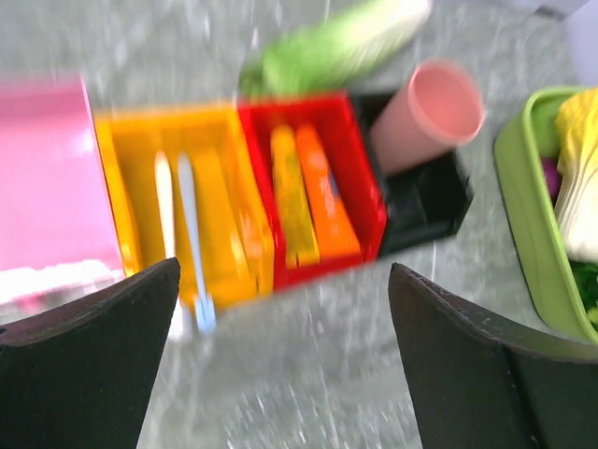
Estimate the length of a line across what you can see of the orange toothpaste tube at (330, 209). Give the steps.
Real size ≈ 15.4 cm
Endpoints: (311, 125), (341, 256)
Size in the image = √((341 - 311)² + (256 - 125)²) = 134 px
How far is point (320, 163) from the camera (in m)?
0.403
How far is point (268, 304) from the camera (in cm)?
38.8
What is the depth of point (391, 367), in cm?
41.6
